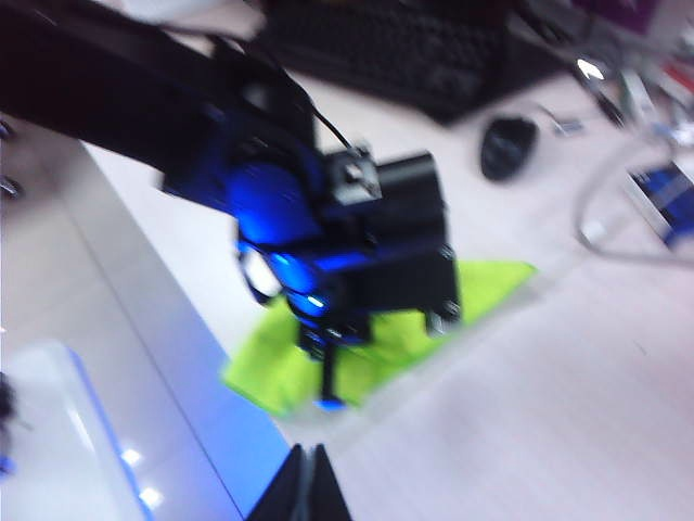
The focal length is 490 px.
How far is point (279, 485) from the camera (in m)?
0.08
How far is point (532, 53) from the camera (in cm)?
69.4
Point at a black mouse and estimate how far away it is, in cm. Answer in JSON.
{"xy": [510, 140], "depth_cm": 56.0}
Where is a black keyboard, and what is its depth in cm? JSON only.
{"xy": [432, 62], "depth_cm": 64.0}
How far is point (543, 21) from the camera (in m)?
0.67
